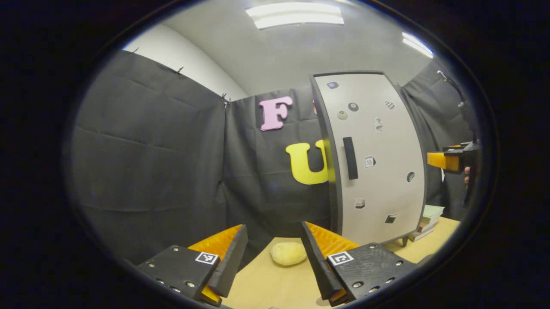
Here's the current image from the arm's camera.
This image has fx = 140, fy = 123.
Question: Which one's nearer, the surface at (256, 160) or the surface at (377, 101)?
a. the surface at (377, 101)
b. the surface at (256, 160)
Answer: a

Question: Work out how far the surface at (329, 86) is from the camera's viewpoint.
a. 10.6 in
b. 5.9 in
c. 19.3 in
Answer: c

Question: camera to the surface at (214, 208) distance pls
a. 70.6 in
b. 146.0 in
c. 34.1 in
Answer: c

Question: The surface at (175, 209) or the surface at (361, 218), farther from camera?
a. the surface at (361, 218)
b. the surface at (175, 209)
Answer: b

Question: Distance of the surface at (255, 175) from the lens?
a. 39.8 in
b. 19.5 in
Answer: a

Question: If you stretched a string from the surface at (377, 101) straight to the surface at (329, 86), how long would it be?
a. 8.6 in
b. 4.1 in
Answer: a

